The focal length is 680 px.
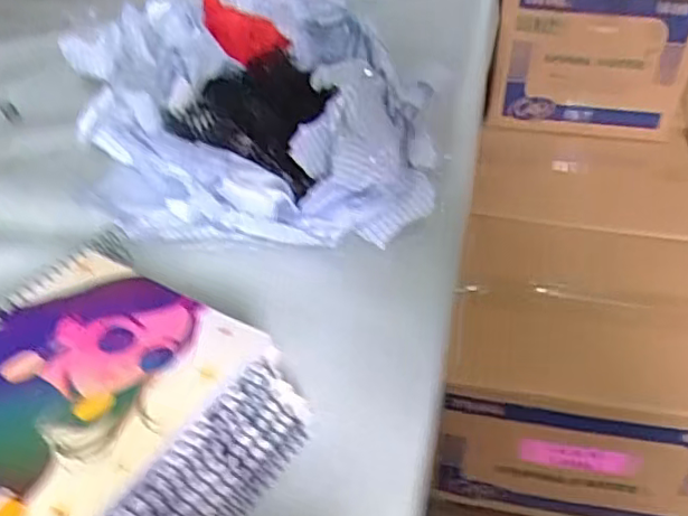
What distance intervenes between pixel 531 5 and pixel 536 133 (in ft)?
0.761

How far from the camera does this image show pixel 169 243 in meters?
0.524

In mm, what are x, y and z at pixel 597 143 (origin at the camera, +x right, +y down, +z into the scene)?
(454, -204, 1198)

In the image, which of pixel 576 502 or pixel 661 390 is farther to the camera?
pixel 576 502

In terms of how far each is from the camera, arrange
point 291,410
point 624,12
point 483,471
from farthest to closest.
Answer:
1. point 624,12
2. point 483,471
3. point 291,410

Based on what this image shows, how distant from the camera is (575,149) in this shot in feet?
3.905

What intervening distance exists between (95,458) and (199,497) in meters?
0.054

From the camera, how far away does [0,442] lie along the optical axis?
0.327 meters

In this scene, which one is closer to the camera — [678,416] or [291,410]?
[291,410]

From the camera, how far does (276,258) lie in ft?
1.723

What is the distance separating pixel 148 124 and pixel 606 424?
662 millimetres

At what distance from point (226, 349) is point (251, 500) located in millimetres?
81

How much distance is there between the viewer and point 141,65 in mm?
582

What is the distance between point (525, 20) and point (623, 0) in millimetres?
163

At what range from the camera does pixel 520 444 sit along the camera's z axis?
2.982 ft

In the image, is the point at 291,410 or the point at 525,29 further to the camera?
the point at 525,29

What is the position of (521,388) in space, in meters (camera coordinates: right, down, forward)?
(0.220, 0.161, 0.834)

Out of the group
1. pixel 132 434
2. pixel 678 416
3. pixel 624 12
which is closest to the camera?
pixel 132 434

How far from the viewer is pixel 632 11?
3.499 ft

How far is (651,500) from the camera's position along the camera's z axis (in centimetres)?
92.9

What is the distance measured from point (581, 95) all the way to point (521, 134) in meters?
0.121

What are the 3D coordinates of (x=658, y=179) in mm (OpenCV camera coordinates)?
(563, -140, 1196)

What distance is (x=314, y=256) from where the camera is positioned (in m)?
0.522
